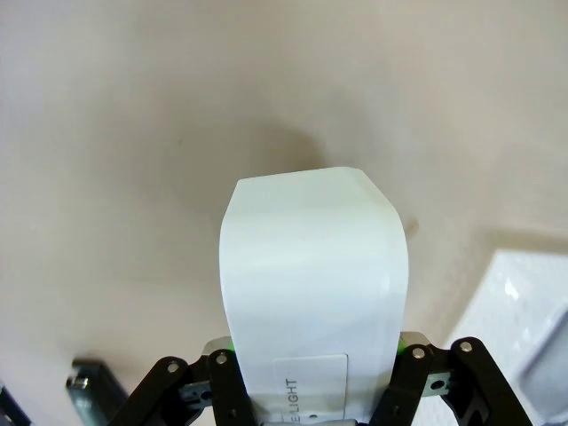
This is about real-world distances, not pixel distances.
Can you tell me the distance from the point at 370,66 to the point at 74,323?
10.01 inches

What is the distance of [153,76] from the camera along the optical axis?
13.0cm

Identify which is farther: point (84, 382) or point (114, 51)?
point (84, 382)

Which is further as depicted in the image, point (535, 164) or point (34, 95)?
point (535, 164)

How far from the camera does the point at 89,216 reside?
159mm

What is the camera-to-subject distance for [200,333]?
0.20 m

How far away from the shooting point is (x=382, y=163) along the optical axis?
159 millimetres

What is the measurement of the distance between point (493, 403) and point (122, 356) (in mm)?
242

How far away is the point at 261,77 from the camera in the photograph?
135mm

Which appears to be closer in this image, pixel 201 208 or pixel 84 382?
pixel 201 208

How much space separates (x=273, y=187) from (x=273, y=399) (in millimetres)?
65

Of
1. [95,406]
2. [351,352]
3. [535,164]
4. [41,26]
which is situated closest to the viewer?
[351,352]

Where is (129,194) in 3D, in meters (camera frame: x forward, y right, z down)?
(0.156, -0.081, -0.012)

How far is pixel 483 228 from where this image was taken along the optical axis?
18.4 cm

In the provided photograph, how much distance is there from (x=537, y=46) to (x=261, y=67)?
166mm

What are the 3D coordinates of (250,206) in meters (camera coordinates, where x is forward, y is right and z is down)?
(0.083, -0.009, -0.003)

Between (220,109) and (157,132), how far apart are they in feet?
0.11

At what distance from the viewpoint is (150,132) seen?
0.14 meters

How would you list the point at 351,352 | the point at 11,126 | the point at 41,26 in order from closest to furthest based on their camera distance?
the point at 351,352
the point at 41,26
the point at 11,126

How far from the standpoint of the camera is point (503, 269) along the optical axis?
0.651 ft

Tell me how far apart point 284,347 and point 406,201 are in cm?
12.2

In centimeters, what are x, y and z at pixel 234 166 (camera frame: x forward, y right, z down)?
(15.4, -2.4, -2.5)

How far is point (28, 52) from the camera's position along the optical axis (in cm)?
11.4
